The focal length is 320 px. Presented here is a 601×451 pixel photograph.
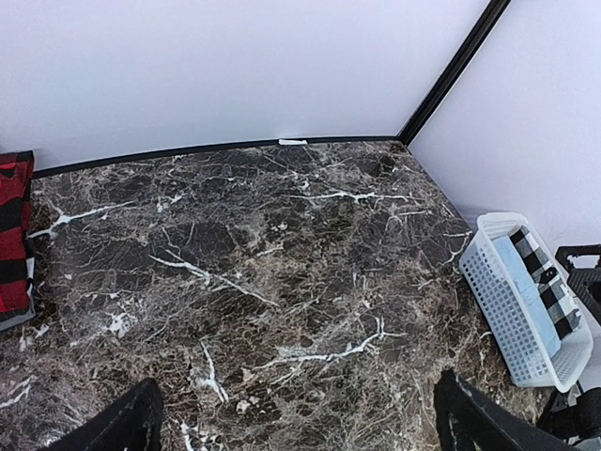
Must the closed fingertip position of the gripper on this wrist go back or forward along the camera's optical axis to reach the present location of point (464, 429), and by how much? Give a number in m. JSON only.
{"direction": "back", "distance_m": 0.020}

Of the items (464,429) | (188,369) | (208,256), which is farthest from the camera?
(208,256)

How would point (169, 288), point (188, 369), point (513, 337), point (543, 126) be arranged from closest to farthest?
1. point (188, 369)
2. point (169, 288)
3. point (513, 337)
4. point (543, 126)

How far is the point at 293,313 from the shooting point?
392mm

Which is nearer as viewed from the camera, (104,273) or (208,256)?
(104,273)

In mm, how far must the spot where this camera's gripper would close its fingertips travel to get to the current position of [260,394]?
261

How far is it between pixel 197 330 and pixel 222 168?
0.860 ft

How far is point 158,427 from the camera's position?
86mm

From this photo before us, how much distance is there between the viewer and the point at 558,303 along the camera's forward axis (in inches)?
19.84

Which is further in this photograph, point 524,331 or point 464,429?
point 524,331

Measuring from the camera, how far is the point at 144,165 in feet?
1.459

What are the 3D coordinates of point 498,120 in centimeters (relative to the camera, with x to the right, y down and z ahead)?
(48.1, -24.7, 62.0)

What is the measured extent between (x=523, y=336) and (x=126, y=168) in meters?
0.677

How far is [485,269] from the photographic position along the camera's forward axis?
1.609 ft

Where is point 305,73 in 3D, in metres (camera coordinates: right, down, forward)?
(0.023, -0.262, 0.512)

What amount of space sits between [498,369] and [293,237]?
1.411ft

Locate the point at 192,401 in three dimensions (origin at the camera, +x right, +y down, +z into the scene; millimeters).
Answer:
(-102, 179, 287)

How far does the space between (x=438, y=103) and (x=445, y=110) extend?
26 millimetres

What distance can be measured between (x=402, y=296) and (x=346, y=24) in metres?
0.447

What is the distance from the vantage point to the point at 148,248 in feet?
1.218

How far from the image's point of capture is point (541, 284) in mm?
536

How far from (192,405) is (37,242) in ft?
0.887

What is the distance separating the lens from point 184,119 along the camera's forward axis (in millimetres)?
473

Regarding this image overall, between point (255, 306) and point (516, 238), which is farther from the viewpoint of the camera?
point (516, 238)

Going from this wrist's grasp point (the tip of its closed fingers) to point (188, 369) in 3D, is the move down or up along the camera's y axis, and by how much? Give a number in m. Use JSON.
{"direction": "down", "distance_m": 0.097}

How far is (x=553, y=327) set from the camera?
491mm

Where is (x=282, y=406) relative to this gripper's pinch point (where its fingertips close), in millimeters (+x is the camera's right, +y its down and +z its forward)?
(-14, 142, 223)
